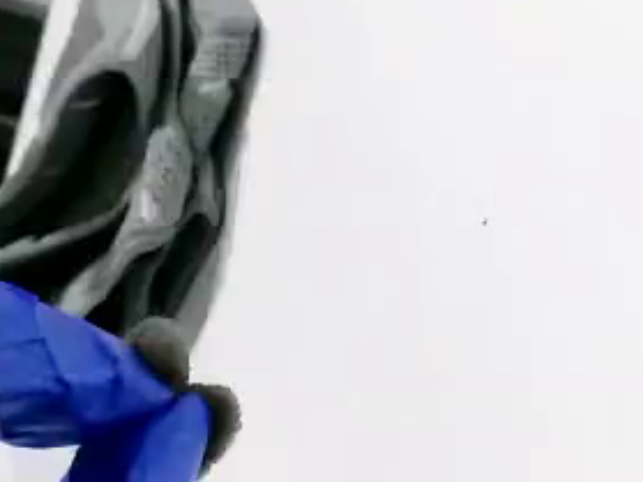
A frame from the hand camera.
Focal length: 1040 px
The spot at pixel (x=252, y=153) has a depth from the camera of 27.3 centimetres.
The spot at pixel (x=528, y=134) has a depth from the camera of 16.8 centimetres.
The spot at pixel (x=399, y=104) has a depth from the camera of 20.7 centimetres.
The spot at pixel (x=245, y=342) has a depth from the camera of 25.1 centimetres.
